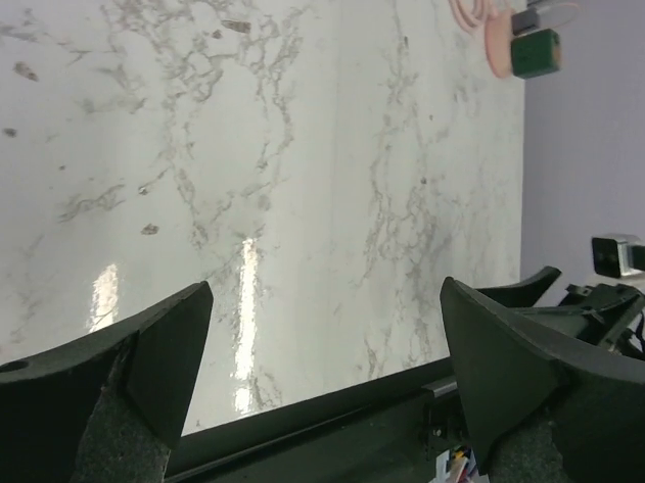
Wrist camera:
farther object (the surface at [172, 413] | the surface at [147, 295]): the surface at [147, 295]
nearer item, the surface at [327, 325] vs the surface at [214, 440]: the surface at [214, 440]
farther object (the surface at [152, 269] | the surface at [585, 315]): the surface at [585, 315]
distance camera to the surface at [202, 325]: 14 centimetres
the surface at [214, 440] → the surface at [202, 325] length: 20 centimetres
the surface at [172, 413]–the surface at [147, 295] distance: 16 centimetres
